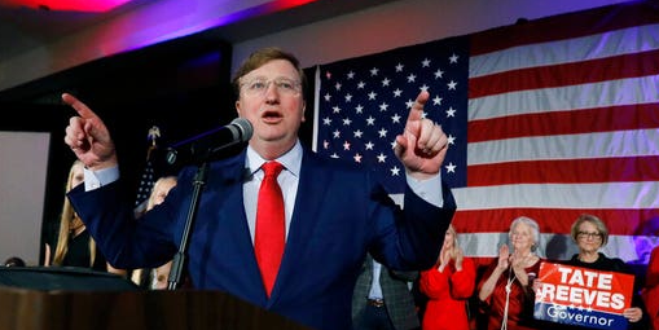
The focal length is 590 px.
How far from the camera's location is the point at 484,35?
4.67 m

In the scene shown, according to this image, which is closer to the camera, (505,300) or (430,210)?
(430,210)

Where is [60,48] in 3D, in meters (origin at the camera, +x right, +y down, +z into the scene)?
(-3.53, -1.53, 7.90)

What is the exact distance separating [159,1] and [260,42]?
1.23 metres

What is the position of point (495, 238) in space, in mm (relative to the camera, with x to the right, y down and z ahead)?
(1222, 544, 4355)

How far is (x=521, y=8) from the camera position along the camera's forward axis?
16.0ft

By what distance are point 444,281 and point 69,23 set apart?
18.9 feet

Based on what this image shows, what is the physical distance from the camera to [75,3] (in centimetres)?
682

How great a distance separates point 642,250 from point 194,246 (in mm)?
3339

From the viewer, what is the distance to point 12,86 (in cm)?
865

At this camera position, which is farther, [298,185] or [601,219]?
[601,219]

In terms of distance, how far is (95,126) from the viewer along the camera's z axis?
125 centimetres

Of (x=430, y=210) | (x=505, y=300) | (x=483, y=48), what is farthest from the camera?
(x=483, y=48)

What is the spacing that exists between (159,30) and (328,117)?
2.47m

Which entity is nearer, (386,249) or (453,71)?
(386,249)

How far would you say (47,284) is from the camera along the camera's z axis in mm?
817

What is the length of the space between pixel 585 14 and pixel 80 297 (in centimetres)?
436

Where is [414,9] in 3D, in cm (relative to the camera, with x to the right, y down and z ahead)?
(80, -145, 557)

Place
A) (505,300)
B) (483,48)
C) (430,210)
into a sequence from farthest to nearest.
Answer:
(483,48) → (505,300) → (430,210)

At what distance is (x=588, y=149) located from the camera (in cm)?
407

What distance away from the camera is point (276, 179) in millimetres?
1446

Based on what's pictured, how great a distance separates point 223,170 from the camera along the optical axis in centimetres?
152

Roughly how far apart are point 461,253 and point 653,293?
134 centimetres
